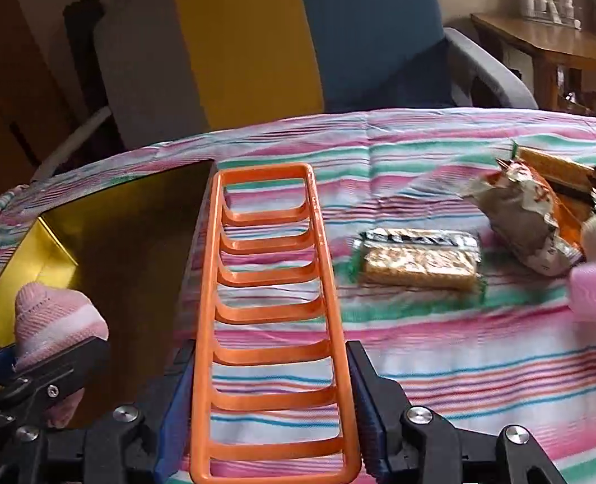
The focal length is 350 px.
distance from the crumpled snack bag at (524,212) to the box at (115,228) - 43.5 cm
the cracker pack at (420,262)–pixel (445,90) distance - 82.7 cm
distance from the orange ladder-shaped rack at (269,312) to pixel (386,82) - 91.9 cm
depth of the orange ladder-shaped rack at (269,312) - 13.2 cm
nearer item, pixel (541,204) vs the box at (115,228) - pixel (541,204)
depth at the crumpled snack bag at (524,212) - 22.0 cm
